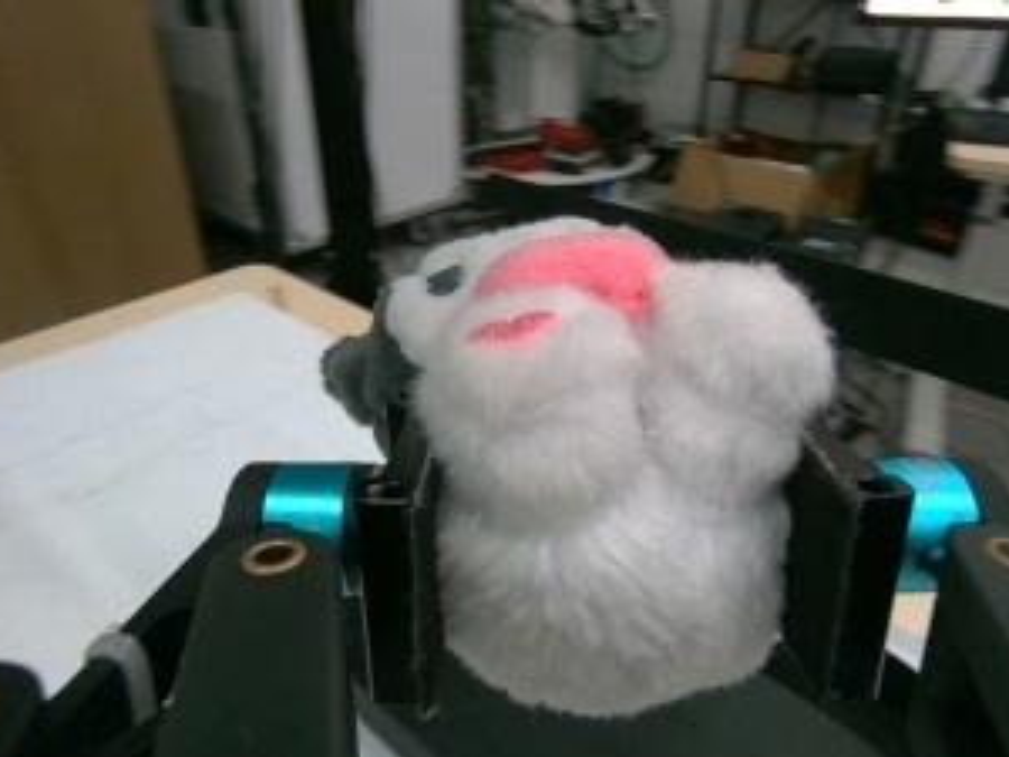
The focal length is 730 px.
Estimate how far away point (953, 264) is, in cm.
241.8
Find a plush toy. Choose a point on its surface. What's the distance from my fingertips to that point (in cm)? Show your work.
Where the fingertips would meet: at (579, 444), depth ~ 11.2 cm
Plush toy: at (623, 368), depth ~ 8.4 cm
Ahead = object depth - fingertip depth = 8.4 - 11.2 = -2.8 cm
Right of the fingertips ~ 0.3 cm
Down from the fingertips ~ -1.0 cm
Distance = sqrt(ahead**2 + right**2 + down**2) = sqrt((-2.8)**2 + 0.3**2 + (-1.0)**2) = 3.0 cm
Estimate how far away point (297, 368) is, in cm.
54.9
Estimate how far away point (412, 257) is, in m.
2.46
